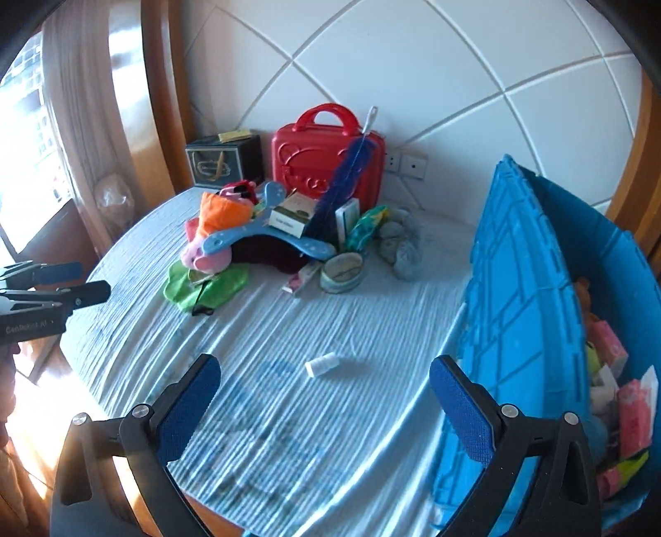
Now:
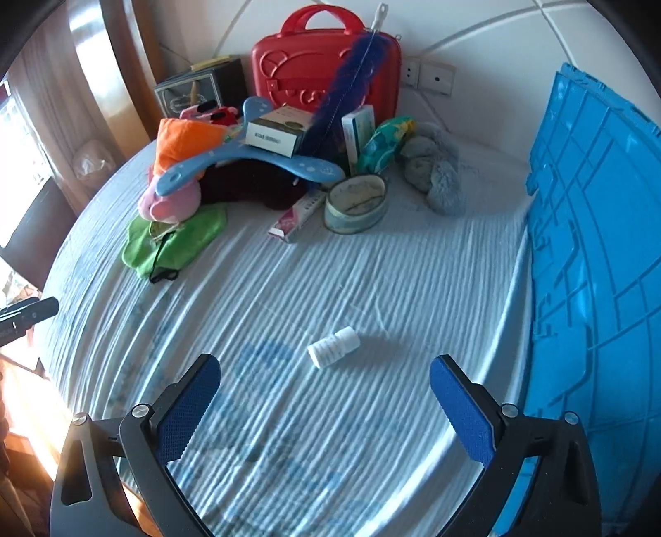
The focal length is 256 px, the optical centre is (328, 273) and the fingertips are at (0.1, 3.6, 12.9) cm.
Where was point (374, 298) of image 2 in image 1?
[350, 336]
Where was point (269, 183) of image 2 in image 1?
[281, 253]
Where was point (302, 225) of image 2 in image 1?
[304, 286]
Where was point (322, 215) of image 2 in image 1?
[318, 280]
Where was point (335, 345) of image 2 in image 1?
[323, 362]
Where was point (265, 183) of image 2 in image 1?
[278, 252]
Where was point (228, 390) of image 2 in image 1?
[250, 390]
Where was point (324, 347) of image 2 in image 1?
[316, 363]
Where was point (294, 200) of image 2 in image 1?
[299, 268]
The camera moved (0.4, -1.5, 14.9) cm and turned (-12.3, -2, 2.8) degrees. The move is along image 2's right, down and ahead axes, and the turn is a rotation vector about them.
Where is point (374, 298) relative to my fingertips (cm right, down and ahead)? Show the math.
Match in image 1: (350, 336)
Lens distortion: too large to triangulate
Estimated depth: about 27.1 cm
Right of the camera = (x - centre x) * depth / focal length = (374 - 328) * 27.1 / 256 = 4.9 cm
Down from the camera = (y - centre y) * depth / focal length = (298 - 273) * 27.1 / 256 = 2.6 cm
Offset = (right, down, depth) - fingertips = (4.9, 2.6, 27.1) - (0.1, 3.6, 12.9) = (4.8, -1.0, 14.2) cm
Between the fingers? no
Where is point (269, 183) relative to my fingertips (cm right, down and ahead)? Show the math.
Match in image 1: (281, 253)
Lens distortion: too large to triangulate
Estimated depth: about 32.6 cm
Right of the camera: about -8.0 cm
Down from the camera: about -12.1 cm
Offset = (right, down, depth) - fingertips = (-8.0, -12.1, 32.6) - (0.1, 3.6, 12.9) = (-8.1, -15.7, 19.7) cm
Between the fingers? no
